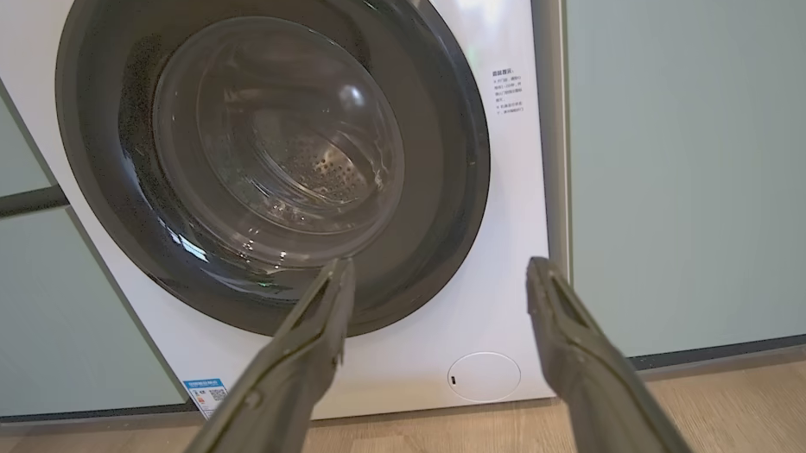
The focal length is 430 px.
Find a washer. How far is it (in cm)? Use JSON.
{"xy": [263, 47], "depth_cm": 47.1}
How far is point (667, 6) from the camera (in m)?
0.453
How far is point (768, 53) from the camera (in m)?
0.474
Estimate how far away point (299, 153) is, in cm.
52.9
